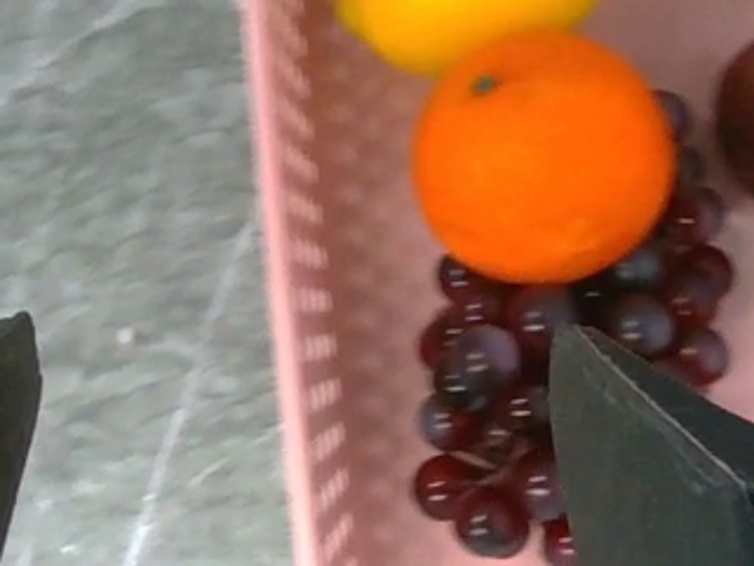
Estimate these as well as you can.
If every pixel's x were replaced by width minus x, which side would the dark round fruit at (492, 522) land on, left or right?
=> left
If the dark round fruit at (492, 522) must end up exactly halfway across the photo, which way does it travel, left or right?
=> left
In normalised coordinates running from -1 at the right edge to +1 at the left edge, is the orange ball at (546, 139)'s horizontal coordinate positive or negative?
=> negative
